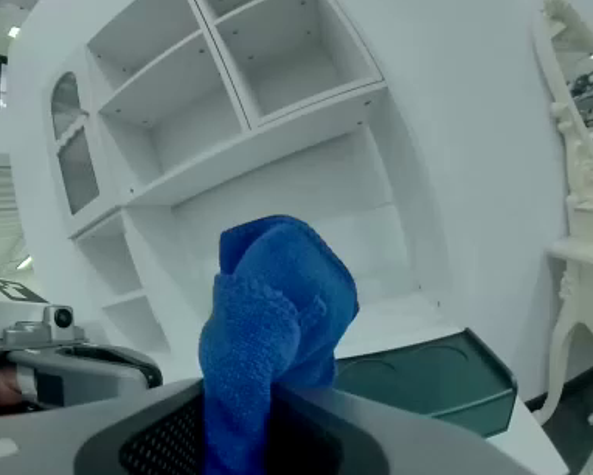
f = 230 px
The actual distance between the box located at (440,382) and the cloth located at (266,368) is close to 29.7 centimetres.
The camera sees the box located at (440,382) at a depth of 25.6 centimetres.
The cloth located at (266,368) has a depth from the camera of 7.8 centimetres.
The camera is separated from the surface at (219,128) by 72.4 centimetres.
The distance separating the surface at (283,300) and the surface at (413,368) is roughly 31.1 centimetres.
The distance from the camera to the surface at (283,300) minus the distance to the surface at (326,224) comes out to -64.2 centimetres.
